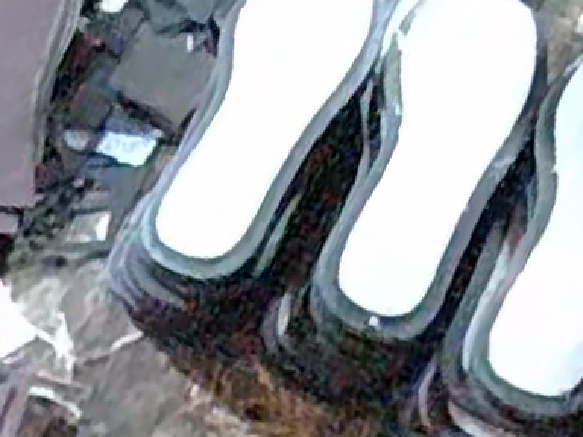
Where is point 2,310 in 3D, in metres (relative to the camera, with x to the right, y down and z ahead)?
(-0.183, 0.058, 0.690)

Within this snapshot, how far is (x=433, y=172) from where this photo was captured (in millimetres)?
592

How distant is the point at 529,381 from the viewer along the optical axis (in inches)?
21.22

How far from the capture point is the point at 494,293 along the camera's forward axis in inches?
22.80

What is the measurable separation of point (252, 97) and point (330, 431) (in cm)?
19.6

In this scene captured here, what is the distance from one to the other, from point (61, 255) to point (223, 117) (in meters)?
0.187

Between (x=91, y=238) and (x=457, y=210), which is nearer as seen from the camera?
(x=457, y=210)

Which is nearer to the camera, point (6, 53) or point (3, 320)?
point (3, 320)

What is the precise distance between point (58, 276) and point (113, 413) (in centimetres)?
11.1

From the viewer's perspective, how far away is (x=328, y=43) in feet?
2.070

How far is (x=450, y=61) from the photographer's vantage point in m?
0.629

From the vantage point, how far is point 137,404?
0.645 metres

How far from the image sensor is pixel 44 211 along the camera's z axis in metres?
0.740

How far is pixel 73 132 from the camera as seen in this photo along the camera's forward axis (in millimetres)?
766

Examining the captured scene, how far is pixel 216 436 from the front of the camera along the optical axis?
0.641m

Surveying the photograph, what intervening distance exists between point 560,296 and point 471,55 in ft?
0.508

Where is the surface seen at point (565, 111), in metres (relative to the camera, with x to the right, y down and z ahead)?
(0.151, -0.059, 0.617)

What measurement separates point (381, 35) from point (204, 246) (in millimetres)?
171

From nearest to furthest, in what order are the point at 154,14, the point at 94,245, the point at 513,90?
the point at 513,90 → the point at 94,245 → the point at 154,14

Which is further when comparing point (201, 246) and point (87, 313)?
point (87, 313)

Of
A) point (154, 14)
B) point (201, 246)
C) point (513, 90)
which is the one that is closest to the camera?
point (201, 246)

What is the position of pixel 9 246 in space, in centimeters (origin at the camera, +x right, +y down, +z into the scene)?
(-18.9, 1.9, 73.3)

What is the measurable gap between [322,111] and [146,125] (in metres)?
0.218
